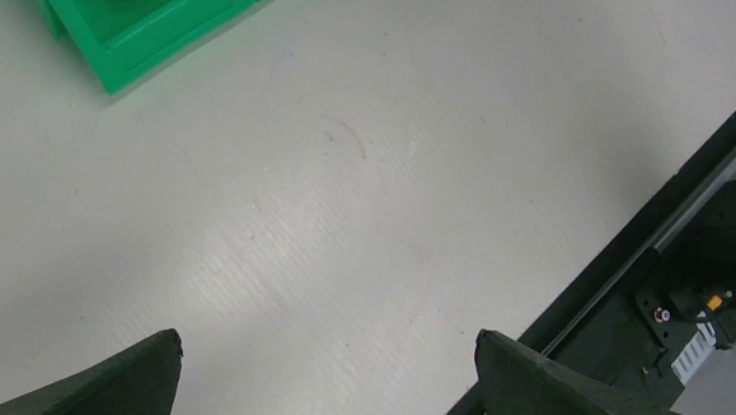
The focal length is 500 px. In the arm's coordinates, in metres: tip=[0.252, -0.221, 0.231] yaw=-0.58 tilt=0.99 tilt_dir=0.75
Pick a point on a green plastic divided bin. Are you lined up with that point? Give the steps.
Green plastic divided bin: at (123, 37)
Spot straight below the gripper: (227, 325)
Gap right in the picture ≈ -0.070 m
Gap up in the picture ≈ 0.173 m
Picture right, in the arm's axes = (cos(yaw), sin(yaw)) = (cos(-0.58), sin(-0.58)) = (0.836, -0.548)
Picture up, in the arm's axes = (-sin(yaw), cos(yaw)) = (0.548, 0.836)
Move = gap right × picture right + gap up × picture up = -0.070 × (0.836, -0.548) + 0.173 × (0.548, 0.836) = (0.036, 0.183) m
Goal = tip + move = (0.252, -0.221) + (0.036, 0.183) = (0.288, -0.038) m
Length of the move = √(0.036² + 0.183²) = 0.187 m
Lined up (within 0.02 m)? 0.187 ≥ 0.02, so no
